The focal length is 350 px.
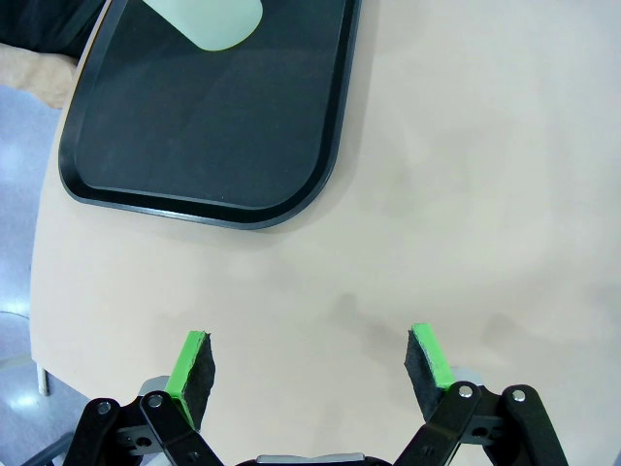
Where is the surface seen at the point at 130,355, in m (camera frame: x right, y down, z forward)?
(-0.150, 0.098, 0.256)

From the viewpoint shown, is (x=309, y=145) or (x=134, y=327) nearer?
(x=309, y=145)

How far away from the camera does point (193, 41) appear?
238mm

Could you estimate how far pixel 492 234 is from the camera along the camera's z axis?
207mm

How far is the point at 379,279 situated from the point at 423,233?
4.0 cm

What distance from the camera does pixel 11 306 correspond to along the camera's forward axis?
1413 millimetres

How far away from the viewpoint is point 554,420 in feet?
0.611

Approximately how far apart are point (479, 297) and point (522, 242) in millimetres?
47

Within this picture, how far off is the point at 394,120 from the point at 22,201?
77.41 inches

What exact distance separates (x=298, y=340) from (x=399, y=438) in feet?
0.328

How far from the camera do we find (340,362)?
22.2 centimetres

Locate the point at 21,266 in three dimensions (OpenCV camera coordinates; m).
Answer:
(-1.508, 0.146, 1.391)

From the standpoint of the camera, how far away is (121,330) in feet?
0.848

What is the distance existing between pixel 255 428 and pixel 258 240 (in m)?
0.139

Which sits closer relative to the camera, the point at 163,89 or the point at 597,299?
the point at 597,299

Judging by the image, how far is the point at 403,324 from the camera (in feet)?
0.705

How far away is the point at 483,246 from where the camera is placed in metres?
0.207

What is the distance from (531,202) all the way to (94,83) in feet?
1.280

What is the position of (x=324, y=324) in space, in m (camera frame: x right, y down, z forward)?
(0.009, 0.056, 0.225)

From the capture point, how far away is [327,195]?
0.229 metres

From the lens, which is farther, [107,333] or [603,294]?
[107,333]
